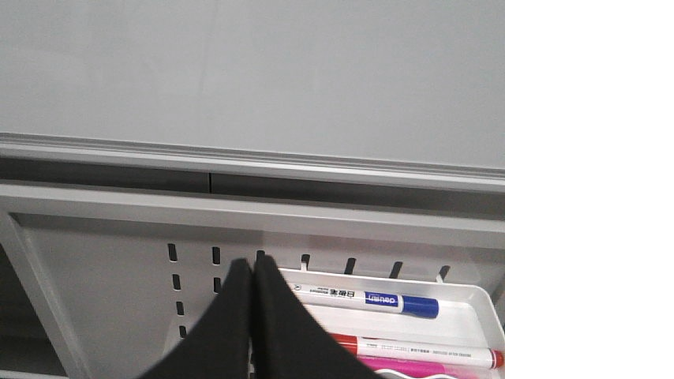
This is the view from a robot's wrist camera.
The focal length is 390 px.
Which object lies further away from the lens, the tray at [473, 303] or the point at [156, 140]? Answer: The farther one is the tray at [473, 303].
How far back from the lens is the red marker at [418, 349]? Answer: It's about 302 mm away.
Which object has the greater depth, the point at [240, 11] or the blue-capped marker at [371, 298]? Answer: The blue-capped marker at [371, 298] sits farther back.
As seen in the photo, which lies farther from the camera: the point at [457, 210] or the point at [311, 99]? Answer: That's the point at [457, 210].
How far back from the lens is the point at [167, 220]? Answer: That's 328 mm.
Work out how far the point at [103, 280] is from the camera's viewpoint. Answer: Around 402 mm.
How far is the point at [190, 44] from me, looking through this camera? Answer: 244 mm, roughly.
